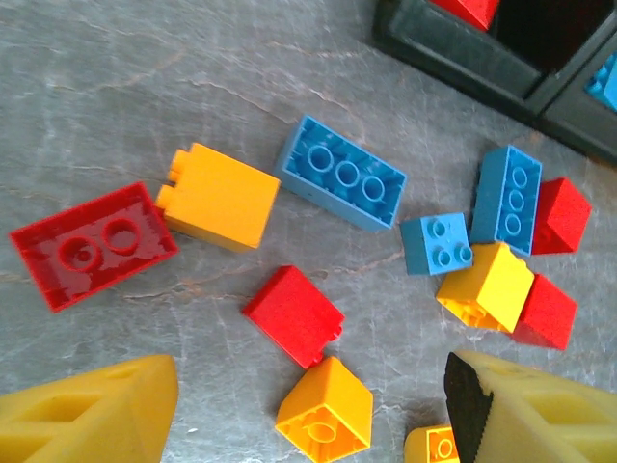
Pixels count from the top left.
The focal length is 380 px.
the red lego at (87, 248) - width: 3.2 centimetres
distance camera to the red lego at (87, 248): 14.7 centimetres
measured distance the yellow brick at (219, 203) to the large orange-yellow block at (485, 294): 14.8 centimetres
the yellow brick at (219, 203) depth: 15.1 centimetres
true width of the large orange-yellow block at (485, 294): 5.1 centimetres
